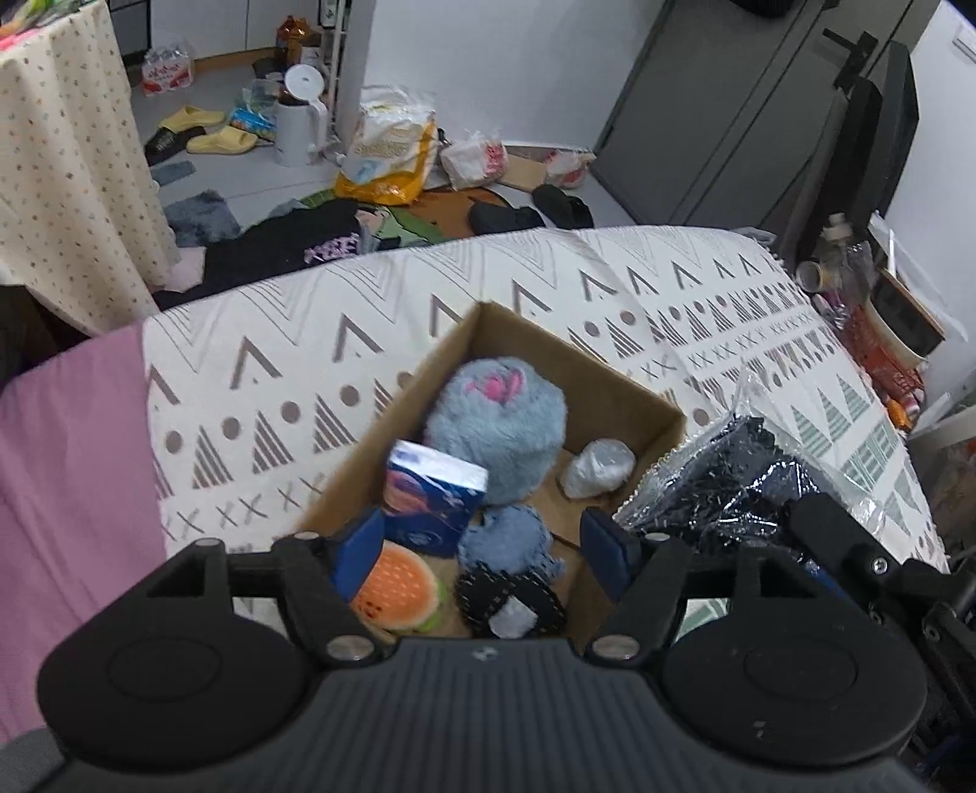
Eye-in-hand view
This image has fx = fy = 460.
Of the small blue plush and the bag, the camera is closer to the bag.
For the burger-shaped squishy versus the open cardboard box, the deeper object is the open cardboard box.
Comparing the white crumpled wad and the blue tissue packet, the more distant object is the white crumpled wad.
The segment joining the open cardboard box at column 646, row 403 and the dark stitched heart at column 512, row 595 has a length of 14 centimeters.
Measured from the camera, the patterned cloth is 34 centimeters away.
